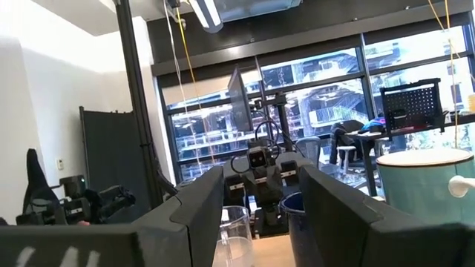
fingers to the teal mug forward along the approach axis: 12.8 cm
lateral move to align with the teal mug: right 17.8 cm
